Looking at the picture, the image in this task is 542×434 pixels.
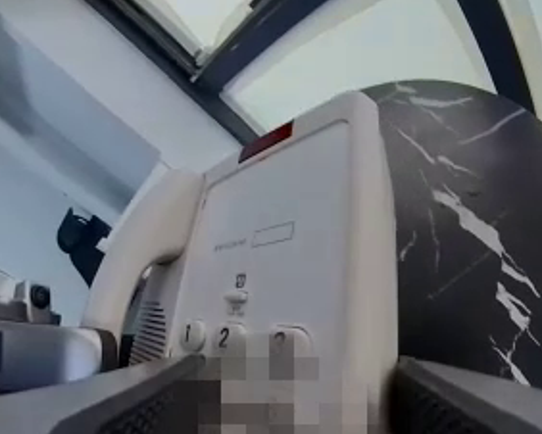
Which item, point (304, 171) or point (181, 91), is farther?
point (181, 91)

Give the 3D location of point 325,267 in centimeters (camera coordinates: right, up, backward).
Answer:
(1.6, -1.5, -8.5)

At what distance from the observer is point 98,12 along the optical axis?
2.731ft

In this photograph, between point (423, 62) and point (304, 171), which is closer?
point (304, 171)

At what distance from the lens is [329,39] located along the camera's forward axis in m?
0.709

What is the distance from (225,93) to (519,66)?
93.5cm

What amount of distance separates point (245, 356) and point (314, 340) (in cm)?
2.7

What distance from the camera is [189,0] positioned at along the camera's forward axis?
2.646 feet

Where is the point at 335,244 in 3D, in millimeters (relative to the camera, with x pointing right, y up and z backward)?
(19, -8, -86)

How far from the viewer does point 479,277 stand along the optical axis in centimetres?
14.9

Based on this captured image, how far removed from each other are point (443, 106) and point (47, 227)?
1966mm

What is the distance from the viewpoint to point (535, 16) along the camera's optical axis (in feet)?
1.329

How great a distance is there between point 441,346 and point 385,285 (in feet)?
0.347

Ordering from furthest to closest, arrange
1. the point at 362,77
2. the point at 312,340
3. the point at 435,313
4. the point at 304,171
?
1. the point at 362,77
2. the point at 435,313
3. the point at 304,171
4. the point at 312,340

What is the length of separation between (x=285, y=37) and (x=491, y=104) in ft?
2.297

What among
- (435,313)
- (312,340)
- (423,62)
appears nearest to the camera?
(312,340)

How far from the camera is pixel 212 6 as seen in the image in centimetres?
80.0

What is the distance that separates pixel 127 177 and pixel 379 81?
1180 millimetres

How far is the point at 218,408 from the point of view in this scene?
88mm

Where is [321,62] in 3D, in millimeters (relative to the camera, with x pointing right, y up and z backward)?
(141, 452, -784)

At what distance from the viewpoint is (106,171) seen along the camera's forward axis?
145.4cm

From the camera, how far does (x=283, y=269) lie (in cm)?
9.5
